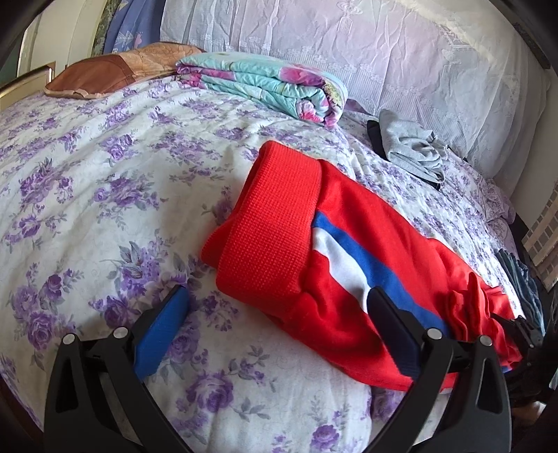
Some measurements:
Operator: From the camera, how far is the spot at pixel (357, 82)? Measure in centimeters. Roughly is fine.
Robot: 65 cm.
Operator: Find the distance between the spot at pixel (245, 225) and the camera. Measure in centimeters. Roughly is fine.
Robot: 9 cm.
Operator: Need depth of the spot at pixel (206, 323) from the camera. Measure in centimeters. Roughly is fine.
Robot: 9 cm.
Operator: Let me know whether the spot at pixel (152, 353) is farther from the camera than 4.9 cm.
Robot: Yes.
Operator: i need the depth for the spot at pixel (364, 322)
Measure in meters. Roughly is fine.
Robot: 0.09 m.
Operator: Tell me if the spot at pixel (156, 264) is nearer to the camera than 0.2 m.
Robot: Yes.
